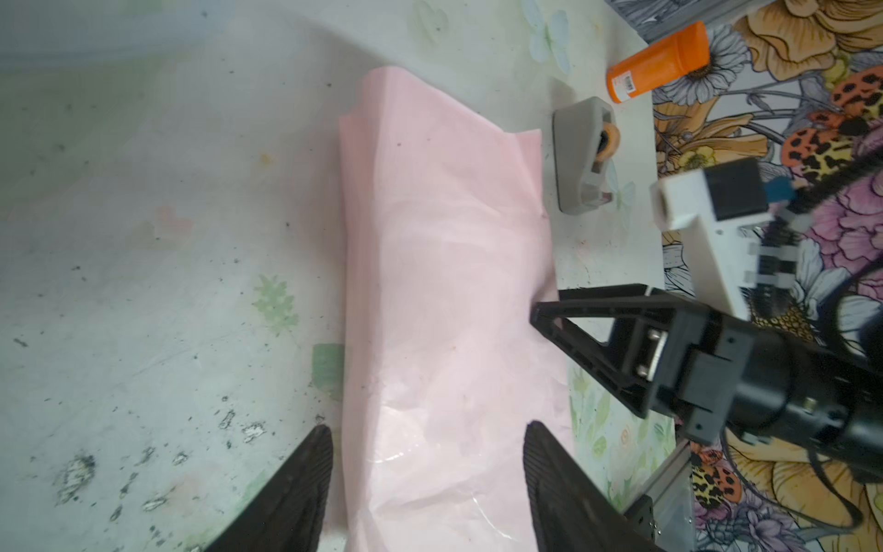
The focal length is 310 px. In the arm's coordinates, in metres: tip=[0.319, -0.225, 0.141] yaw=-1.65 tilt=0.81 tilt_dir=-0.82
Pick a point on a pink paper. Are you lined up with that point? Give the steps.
Pink paper: pixel (455, 372)
Where the gripper would land if lowered vertically: (309, 368)
Error right in the image: about 0.057 m
Error up in the image: about 0.003 m
Image right, in the arm's axes = (cos(yaw), sin(yaw)) = (cos(-1.65), sin(-1.65)) = (-0.079, -0.997)
Image up, in the arm's axes = (-sin(yaw), cos(yaw)) = (0.997, -0.079)
Move = error right * image right + error up * image up = 0.057 * (-0.079, -0.997) + 0.003 * (0.997, -0.079) = (-0.002, -0.057) m
Goal = tip + move = (0.319, -0.225) + (-0.002, -0.057) = (0.317, -0.282) m
Distance to move = sqrt((-0.002)^2 + (-0.057)^2) = 0.057 m
Lined up (within 0.02 m)? 0.057 >= 0.02, so no
